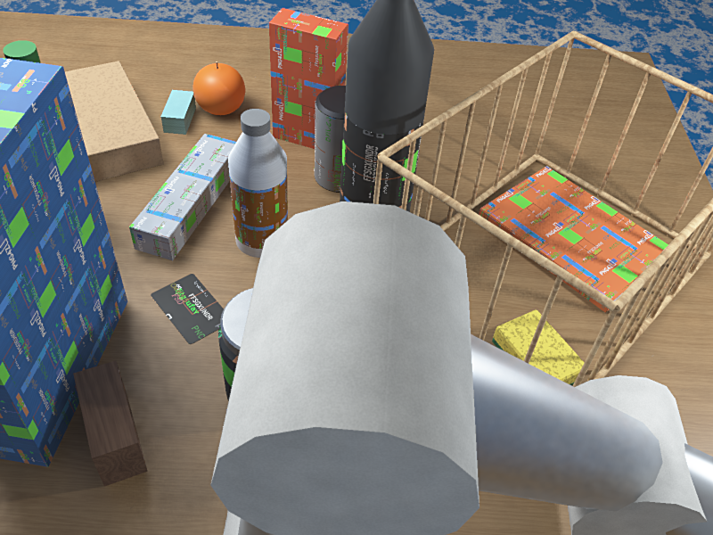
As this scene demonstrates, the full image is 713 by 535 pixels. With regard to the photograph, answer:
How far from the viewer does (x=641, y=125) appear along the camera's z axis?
1.07 metres

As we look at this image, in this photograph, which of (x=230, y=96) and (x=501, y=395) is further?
(x=230, y=96)

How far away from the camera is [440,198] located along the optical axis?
25.48 inches

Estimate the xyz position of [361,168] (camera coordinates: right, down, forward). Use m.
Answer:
(0.005, -0.111, 0.806)

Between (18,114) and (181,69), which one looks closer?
(18,114)

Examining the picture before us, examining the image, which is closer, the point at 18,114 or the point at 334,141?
the point at 18,114

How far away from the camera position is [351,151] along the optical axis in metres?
0.80

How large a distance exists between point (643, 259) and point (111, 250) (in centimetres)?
59.8

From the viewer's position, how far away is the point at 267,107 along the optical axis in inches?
41.16

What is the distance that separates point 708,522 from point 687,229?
0.808 feet

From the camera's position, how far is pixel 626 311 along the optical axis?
0.63m

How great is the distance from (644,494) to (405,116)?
427mm

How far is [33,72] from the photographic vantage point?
0.56 meters

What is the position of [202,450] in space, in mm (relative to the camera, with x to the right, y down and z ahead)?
(-144, 171, 677)

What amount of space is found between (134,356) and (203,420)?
10.8cm

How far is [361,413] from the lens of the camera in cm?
23.3

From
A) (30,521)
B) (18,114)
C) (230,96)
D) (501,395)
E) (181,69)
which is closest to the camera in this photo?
(501,395)

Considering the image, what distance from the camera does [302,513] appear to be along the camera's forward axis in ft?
0.91

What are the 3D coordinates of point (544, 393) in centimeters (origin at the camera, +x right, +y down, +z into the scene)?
(9.6, 6.5, 37.0)

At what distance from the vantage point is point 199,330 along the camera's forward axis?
0.77m

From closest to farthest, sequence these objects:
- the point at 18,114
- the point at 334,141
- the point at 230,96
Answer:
the point at 18,114, the point at 334,141, the point at 230,96

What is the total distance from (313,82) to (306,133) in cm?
8.2

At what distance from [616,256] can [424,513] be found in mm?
659
